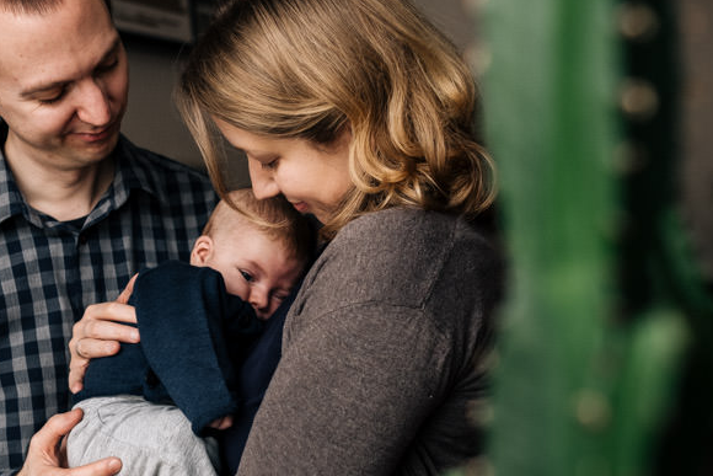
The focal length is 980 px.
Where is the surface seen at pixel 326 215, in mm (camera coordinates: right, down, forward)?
(-38, -28, 1238)

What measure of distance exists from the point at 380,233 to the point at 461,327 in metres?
0.12

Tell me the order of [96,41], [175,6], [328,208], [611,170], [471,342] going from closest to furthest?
[611,170]
[471,342]
[328,208]
[96,41]
[175,6]

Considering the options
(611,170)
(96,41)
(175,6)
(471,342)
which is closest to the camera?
(611,170)

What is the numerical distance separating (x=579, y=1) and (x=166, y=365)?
43.0 inches

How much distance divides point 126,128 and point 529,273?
3.05 metres

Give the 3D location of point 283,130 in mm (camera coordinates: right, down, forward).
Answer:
(-84, -122, 1123)

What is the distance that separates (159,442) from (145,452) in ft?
0.07

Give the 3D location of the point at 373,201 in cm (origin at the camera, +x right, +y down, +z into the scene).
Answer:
(2, -4, 109)

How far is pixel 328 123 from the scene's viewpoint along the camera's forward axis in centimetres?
111

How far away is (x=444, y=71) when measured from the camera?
3.69ft

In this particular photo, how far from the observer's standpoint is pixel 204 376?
1.25 metres

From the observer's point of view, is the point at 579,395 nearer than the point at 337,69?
Yes

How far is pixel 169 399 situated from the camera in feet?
4.55

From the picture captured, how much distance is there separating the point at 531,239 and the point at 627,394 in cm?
5

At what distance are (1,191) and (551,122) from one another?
4.48ft

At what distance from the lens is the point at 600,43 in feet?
0.91

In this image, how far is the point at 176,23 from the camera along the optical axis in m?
3.42

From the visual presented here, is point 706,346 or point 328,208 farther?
point 328,208

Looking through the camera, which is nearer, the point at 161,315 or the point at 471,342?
the point at 471,342

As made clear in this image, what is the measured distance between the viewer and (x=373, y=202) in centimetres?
109

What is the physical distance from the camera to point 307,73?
42.9 inches

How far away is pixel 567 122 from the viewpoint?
0.28 meters
